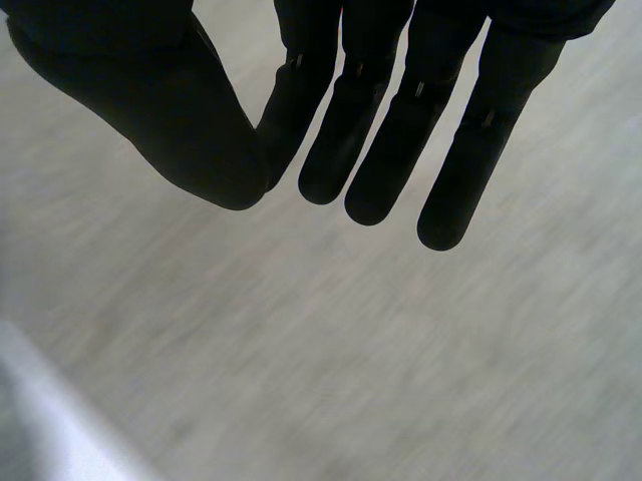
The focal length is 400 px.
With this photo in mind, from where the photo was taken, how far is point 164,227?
1.967 ft

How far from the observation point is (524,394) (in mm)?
533

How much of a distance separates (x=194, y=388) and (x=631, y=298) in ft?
2.06

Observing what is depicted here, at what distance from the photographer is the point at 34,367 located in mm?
513

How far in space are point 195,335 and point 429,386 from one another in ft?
1.08

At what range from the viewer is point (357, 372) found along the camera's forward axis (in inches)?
20.98

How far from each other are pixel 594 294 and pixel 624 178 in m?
0.20

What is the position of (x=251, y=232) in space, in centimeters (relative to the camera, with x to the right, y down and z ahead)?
(-9.8, -0.6, 58.9)

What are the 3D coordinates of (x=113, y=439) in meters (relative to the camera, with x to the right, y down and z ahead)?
(-0.258, 0.257, 0.496)

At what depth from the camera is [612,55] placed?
642 mm

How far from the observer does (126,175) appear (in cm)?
62.5

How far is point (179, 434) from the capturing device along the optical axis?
1.684 ft

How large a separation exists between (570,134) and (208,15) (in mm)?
642

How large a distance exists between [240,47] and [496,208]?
1.631ft

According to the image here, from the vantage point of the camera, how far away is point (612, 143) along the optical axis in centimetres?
62.0

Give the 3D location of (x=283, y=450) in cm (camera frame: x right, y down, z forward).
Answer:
(-4.3, 27.0, 49.7)

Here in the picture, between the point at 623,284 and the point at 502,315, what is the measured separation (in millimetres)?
186

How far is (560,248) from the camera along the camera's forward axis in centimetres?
58.3
